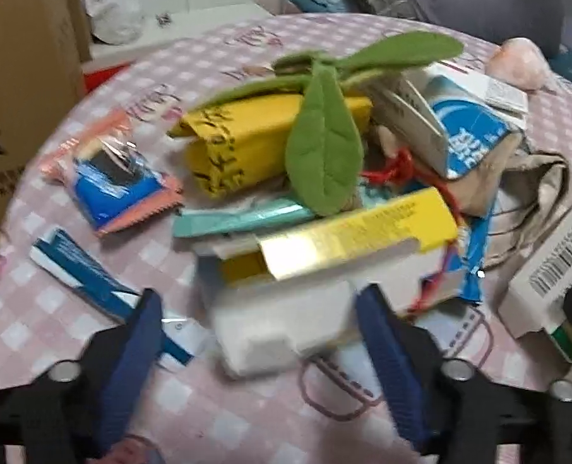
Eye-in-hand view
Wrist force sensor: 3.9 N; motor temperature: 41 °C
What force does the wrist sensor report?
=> 3.9 N
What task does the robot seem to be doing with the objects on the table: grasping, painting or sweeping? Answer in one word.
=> Grasping
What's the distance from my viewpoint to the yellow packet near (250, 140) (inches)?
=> around 6.5 in
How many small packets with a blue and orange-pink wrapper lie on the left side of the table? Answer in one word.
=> One
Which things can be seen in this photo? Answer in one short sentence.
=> There are boxes, small packets, green leaf shapes and a checked tablecloth, with dark gripper parts in front.
